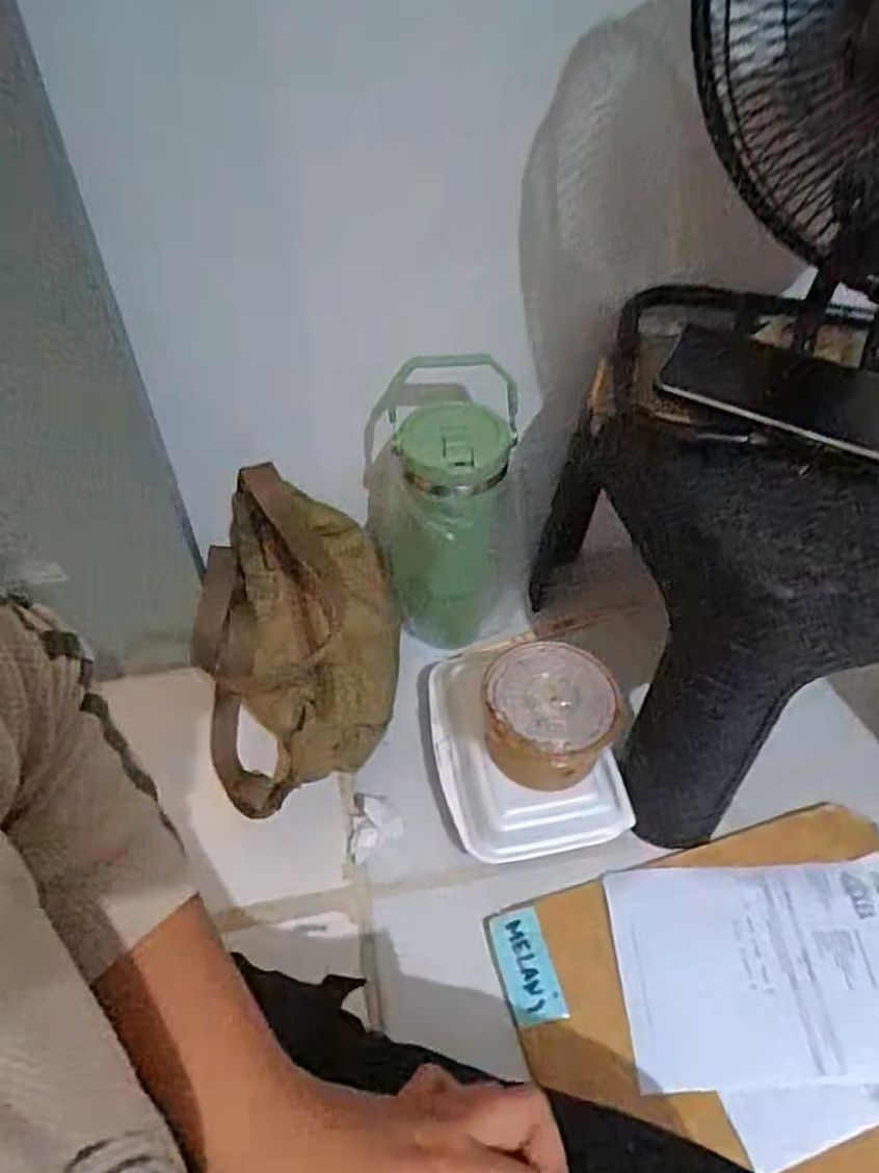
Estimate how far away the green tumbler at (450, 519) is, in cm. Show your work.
Edge pixels: (439, 355), (439, 648)
Real size: about 24.9 cm
Size in the image = 648 - 355 = 293 px
Focal length: about 760 px
Depth = focal length * real size / size in the image = 760 * 24.9 / 293 = 64.6 cm
